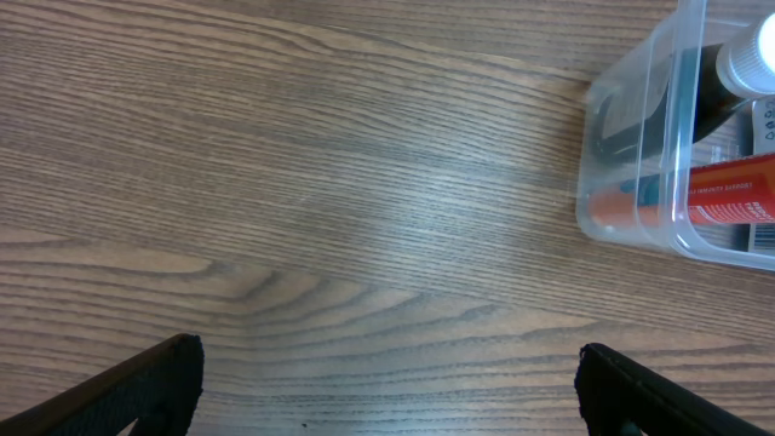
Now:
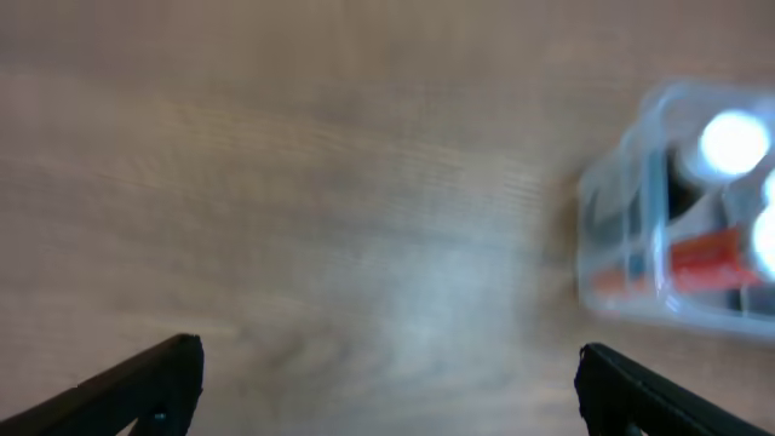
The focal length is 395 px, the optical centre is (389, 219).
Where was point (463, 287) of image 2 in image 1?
[450, 210]
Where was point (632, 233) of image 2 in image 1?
[647, 152]
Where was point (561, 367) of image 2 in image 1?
[553, 294]
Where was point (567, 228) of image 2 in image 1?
[570, 142]
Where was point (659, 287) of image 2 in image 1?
[674, 219]
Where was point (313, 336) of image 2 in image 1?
[286, 264]
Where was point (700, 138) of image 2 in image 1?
[757, 34]
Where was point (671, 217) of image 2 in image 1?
[696, 135]
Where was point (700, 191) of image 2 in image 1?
[738, 105]
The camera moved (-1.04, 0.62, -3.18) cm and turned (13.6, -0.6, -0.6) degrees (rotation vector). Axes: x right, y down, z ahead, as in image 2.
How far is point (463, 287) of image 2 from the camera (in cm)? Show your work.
Same point in image 1: (450, 210)
Lens distortion: small
Corrected for the turn = (450, 210) rotated by (-13.6, 0.6, 0.6) degrees = (455, 306)
Parallax in y = 306 - 287 = 19 px
Pixels from centre = 306 - 219 = 87 px
Depth = (focal length * move down - pixels from centre * move ahead) / parallax = (395 * 0.62 - 87 * (-3.18)) / 19 = (244.9 - (-276.66)) / 19 = 521.56 / 19 = 27.5 cm
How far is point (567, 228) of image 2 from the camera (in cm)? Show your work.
Same point in image 1: (570, 142)
Lens distortion: small
Corrected for the turn = (570, 142) rotated by (-13.6, 0.6, 0.6) degrees = (572, 238)
Parallax in y = 238 - 228 = 10 px
Pixels from centre = 238 - 219 = 19 px
Depth = (focal length * move down - pixels from centre * move ahead) / parallax = (395 * 0.62 - 19 * (-3.18)) / 10 = (244.9 - (-60.42)) / 10 = 305.32 / 10 = 30.5 cm
